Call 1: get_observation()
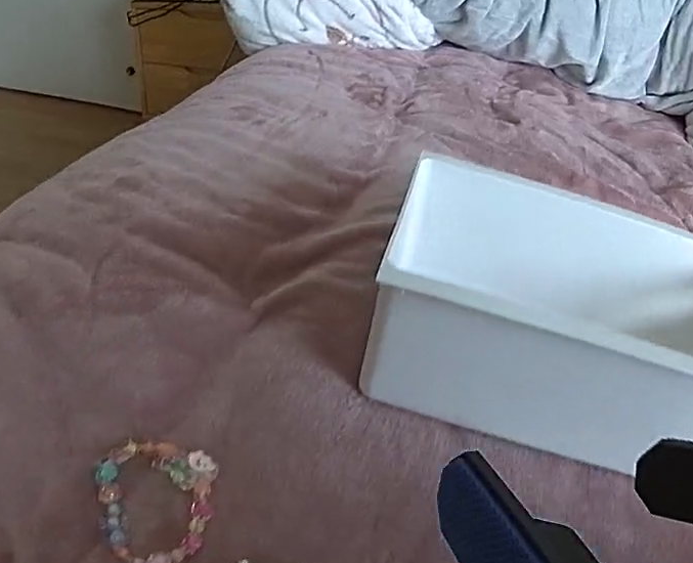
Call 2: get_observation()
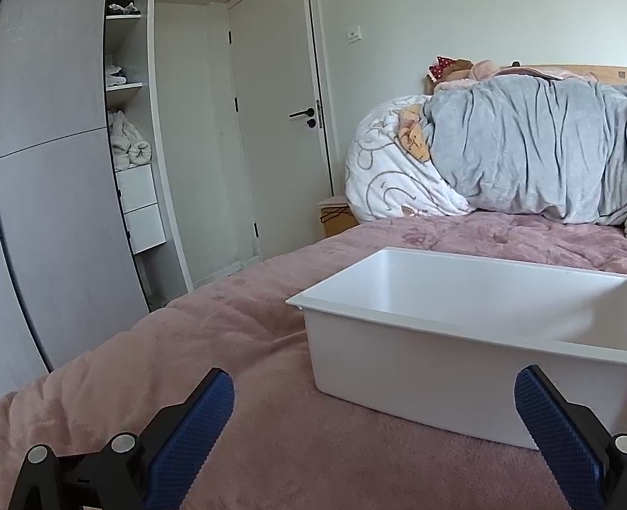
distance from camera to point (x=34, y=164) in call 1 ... 168.9 cm
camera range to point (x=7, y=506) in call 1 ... 27.7 cm
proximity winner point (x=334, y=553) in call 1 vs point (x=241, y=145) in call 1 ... point (x=334, y=553) in call 1
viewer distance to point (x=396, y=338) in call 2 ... 23.6 cm
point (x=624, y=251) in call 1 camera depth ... 45.5 cm
